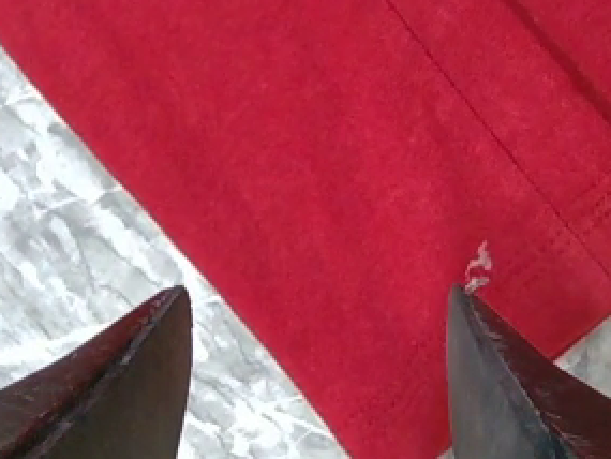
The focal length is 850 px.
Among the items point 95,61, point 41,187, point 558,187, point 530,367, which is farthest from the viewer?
point 41,187

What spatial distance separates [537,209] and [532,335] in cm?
3.2

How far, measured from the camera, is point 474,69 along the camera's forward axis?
0.20 meters

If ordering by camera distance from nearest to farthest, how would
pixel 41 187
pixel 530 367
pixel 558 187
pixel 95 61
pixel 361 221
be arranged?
pixel 530 367
pixel 558 187
pixel 361 221
pixel 95 61
pixel 41 187

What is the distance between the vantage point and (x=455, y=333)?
0.445ft

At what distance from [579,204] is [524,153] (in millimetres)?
18

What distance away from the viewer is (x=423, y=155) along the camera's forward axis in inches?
8.32

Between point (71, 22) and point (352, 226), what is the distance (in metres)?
0.10

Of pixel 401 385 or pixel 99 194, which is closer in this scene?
pixel 401 385

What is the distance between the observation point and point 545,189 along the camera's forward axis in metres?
0.20

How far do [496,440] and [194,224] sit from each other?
0.16 m

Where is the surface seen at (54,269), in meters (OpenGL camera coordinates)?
(-0.080, -0.013, -0.274)

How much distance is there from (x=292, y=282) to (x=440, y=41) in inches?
3.01

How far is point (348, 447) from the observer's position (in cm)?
23.7

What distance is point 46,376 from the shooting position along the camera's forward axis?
105 millimetres

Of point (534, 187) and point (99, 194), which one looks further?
point (99, 194)

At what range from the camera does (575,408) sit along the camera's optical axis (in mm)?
91

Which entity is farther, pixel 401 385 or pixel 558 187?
pixel 401 385

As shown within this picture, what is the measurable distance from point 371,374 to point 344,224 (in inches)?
1.64

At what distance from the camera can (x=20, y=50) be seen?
25.7 cm

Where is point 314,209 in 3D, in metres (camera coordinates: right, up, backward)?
(0.003, 0.006, -0.227)

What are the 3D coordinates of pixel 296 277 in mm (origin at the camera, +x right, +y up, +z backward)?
(-2, -13, -233)

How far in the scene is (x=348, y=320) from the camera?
0.23 metres
